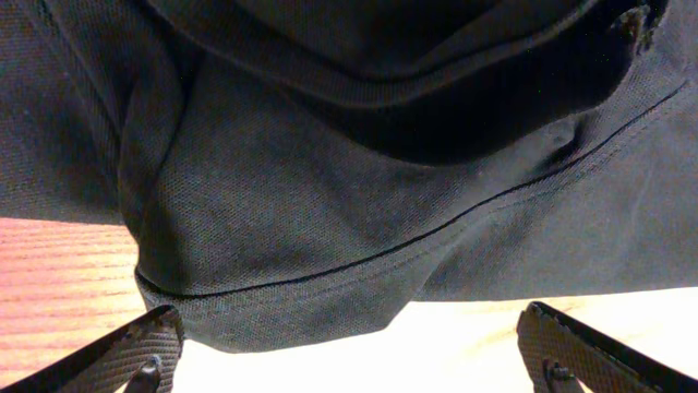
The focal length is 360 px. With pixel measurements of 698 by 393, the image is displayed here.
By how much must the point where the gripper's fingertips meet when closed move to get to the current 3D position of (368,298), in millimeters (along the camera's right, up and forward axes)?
(8, -6, 45)

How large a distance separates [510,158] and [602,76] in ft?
0.137

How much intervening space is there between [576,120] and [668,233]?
0.088m

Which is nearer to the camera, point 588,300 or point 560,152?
point 560,152

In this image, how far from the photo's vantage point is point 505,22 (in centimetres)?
12.0

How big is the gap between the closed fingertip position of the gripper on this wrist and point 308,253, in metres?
0.038

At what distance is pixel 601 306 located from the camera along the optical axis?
185mm

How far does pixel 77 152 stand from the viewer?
0.375 ft

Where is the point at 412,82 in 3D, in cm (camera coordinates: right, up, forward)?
(2.1, 3.9, 12.1)

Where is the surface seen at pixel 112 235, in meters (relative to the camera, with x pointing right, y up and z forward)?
(-0.089, -0.014, 0.132)

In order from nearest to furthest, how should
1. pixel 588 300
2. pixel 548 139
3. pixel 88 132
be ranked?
pixel 88 132, pixel 548 139, pixel 588 300

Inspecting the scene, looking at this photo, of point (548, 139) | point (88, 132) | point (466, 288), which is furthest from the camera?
point (466, 288)

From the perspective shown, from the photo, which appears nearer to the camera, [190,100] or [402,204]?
[190,100]

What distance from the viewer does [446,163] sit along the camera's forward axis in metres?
0.133

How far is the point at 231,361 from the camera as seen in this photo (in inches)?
6.28

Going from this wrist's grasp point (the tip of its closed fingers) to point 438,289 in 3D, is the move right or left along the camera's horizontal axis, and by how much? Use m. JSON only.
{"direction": "right", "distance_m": 0.041}

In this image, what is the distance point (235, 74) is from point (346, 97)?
36 mm

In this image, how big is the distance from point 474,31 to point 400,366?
6.03 inches

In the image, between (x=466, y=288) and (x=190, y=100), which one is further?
(x=466, y=288)

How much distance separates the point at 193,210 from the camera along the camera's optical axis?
0.115 metres

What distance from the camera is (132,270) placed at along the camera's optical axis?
0.138 meters

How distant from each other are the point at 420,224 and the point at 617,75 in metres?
0.088

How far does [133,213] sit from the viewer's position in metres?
0.117

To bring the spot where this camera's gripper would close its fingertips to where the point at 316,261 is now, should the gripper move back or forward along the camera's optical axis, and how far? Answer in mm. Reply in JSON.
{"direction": "forward", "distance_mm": 33}

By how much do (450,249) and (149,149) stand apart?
11.9 cm

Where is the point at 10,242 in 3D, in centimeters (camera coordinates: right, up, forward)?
(-12.3, -1.6, 12.7)

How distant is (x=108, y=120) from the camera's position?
111mm
